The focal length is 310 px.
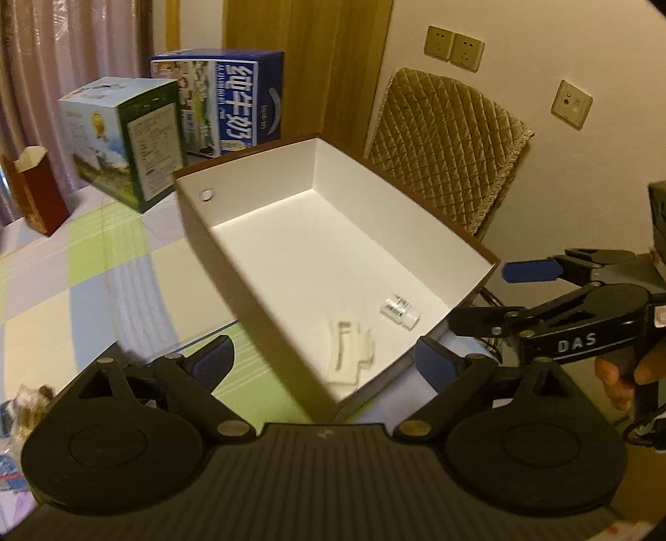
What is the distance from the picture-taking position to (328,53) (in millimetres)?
662

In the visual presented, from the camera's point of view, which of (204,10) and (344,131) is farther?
(344,131)

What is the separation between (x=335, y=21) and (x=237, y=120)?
0.406 meters

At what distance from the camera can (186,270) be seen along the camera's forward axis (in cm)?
39.6

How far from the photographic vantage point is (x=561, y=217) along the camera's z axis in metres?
0.584

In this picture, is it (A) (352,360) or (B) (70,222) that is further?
(B) (70,222)

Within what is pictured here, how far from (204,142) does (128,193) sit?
0.652ft

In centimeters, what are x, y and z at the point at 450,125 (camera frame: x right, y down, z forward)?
(30.8, -34.7, 67.3)

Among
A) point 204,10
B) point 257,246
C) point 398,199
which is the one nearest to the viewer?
point 398,199

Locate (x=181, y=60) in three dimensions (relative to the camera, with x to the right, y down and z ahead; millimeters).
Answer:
(-270, -383, 443)

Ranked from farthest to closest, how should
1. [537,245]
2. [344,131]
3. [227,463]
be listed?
[344,131], [537,245], [227,463]

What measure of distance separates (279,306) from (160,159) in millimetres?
320

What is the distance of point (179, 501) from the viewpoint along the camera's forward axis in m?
0.037

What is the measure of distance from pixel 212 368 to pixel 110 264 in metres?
0.386

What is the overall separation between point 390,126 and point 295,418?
77.7 centimetres

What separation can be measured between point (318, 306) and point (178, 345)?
0.580 feet

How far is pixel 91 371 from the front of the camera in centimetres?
7.1

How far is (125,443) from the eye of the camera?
47 millimetres

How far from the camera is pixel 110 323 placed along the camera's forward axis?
0.322 metres

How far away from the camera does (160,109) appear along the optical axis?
38.8 centimetres

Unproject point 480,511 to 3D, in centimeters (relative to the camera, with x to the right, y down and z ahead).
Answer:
(2.6, 4.1, 3.4)

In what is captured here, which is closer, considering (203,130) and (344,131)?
(203,130)

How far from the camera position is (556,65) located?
0.428m
